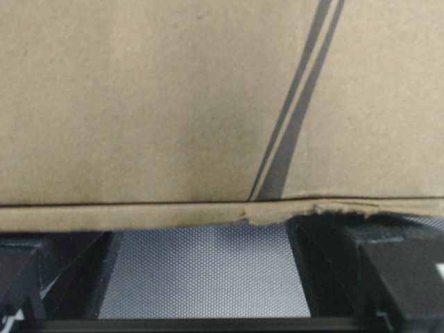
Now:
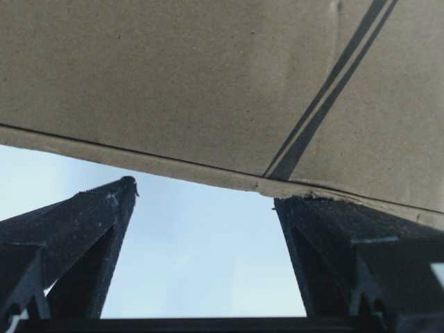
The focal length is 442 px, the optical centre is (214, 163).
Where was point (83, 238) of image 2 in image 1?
on the gripper
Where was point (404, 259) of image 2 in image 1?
on the gripper
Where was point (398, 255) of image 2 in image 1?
on the gripper
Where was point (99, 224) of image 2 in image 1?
on the gripper
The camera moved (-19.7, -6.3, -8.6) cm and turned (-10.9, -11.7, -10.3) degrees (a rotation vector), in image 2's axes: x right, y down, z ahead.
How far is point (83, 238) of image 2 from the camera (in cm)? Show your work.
In image 1: it moves with the camera, so can't triangulate
Depth by eye ~ 10.9 cm
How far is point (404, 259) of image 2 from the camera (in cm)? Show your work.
In image 1: it moves with the camera, so can't triangulate
Depth by eye ~ 8.2 cm
